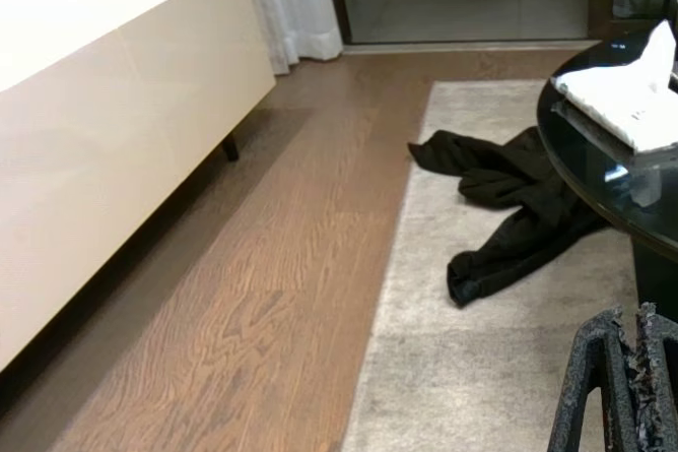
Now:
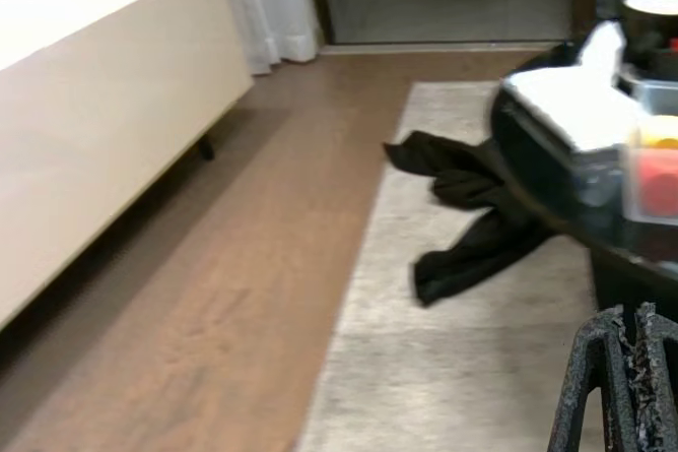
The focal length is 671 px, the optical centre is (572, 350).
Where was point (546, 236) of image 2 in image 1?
[580, 235]
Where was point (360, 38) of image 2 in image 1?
[377, 37]
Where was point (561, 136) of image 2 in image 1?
[620, 136]
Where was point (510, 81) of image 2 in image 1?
[559, 81]
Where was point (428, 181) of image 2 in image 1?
[455, 181]
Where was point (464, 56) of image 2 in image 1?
[482, 55]
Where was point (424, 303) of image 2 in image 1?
[459, 303]
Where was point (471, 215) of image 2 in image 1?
[501, 215]
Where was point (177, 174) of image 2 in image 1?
[202, 174]
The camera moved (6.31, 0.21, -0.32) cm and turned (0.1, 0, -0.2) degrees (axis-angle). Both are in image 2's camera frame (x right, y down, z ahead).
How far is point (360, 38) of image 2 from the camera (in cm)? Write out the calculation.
Match in image 1: (377, 37)
Lens distortion: small
Without the rotation = (377, 37) rotated by (-0.1, 0, 0.2) degrees = (378, 38)
Shift in x = 378 − 360 = 18 px
Pixels from centre = 378 − 572 = -194 px
Depth = (focal length × move right − pixels from centre × move ahead) / shift = (671 × 6.31 − (-194) × (-0.32)) / 18 = (4234.01 − 62.08) / 18 = 4171.93 / 18 = 231.8 cm
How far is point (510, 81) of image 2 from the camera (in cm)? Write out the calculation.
Match in image 1: (559, 81)
Lens distortion: small
Without the rotation = (559, 81) rotated by (-0.1, 0, 0.2) degrees = (560, 82)
Shift in x = 560 − 510 = 50 px
Pixels from centre = 560 − 572 = -12 px
Depth = (focal length × move right − pixels from centre × move ahead) / shift = (671 × 6.31 − (-12) × (-0.32)) / 50 = (4234.01 − 3.84) / 50 = 4230.17 / 50 = 84.6 cm
